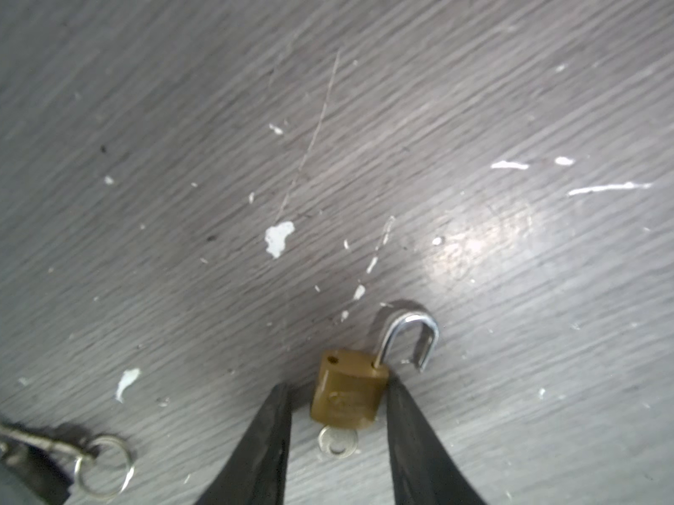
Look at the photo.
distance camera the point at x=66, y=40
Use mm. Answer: 69
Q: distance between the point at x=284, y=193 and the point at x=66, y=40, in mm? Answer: 64
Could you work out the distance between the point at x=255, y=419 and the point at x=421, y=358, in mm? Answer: 52
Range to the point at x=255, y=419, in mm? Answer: 78
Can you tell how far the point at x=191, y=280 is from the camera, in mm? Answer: 87
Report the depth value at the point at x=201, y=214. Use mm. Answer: 81
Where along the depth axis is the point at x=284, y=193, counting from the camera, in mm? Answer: 78
